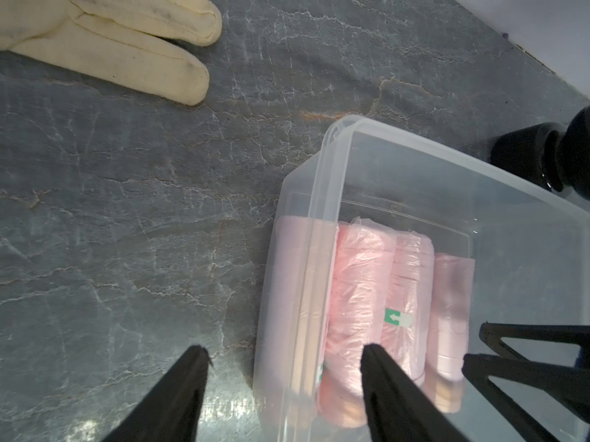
estimated depth of the cream glove at (x=107, y=42) - 143 mm
additional distance point (x=521, y=234) beyond point (x=228, y=420) - 182 mm
Distance (point (x=406, y=425), the cream glove at (x=107, y=42)) - 223 mm
nearest to cam (point (x=406, y=425)|point (x=355, y=396)) - Point (x=406, y=425)
distance camera to point (x=264, y=183) - 198 mm
point (x=344, y=94) depth - 235 mm
distance camera to point (x=191, y=37) - 163 mm
estimated 3D distance, point (x=344, y=94) to point (x=264, y=183) - 115 mm
